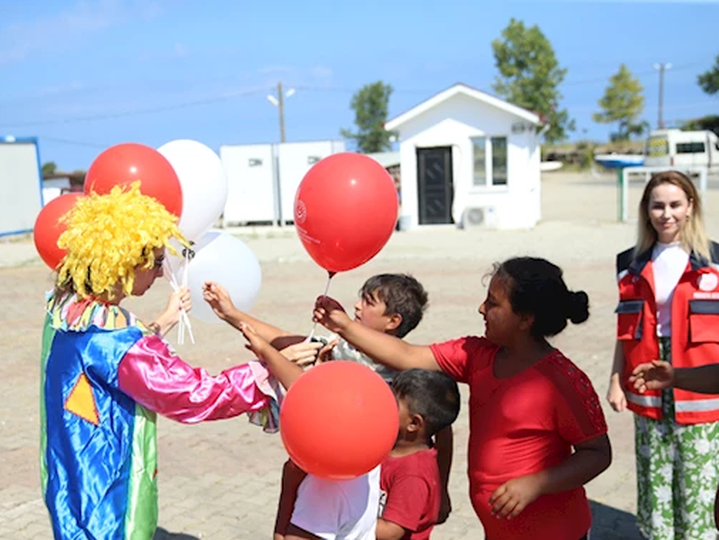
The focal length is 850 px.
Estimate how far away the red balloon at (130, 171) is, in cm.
314.7
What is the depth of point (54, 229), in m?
3.486
